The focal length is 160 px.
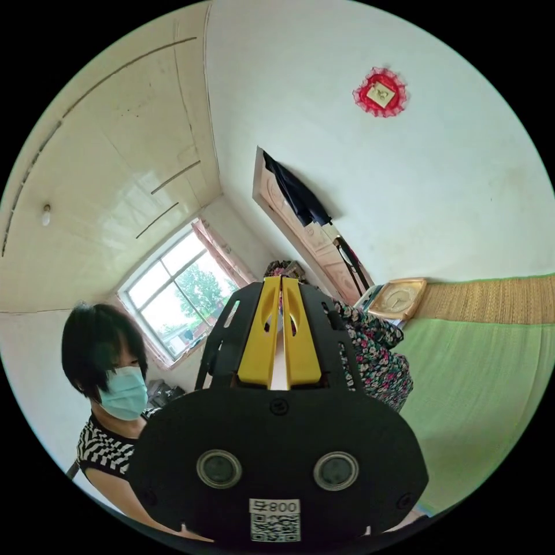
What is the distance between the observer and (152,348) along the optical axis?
276.8cm

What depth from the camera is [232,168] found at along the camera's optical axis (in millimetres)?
1929

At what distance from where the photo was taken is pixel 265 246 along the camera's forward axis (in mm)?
3181

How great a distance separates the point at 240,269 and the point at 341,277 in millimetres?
1881

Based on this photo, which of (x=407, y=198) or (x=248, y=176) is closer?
(x=407, y=198)

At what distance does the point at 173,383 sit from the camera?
2.909m

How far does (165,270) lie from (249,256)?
2.095m

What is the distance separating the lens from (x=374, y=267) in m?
1.170

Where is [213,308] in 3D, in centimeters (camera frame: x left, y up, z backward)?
(142.8, -56.5, -336.3)

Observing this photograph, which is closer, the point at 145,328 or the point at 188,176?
the point at 188,176

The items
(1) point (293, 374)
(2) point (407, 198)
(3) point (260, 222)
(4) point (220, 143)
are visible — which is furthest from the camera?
(3) point (260, 222)

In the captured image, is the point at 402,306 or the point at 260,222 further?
the point at 260,222

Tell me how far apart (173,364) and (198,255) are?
8.352ft

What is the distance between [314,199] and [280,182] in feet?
1.118

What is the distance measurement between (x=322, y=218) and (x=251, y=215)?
1857 mm

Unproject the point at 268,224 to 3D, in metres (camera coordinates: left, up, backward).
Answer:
(0.159, 0.885, -2.376)

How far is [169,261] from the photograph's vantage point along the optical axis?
327.0cm

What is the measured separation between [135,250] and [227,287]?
7.047 ft

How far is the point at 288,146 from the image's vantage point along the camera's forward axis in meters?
0.960

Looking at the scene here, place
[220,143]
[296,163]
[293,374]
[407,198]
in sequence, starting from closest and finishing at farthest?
[293,374] → [407,198] → [296,163] → [220,143]

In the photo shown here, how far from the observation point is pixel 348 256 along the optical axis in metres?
1.332

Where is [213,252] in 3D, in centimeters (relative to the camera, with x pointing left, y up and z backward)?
(129.3, 58.9, -300.8)

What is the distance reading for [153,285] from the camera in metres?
3.196
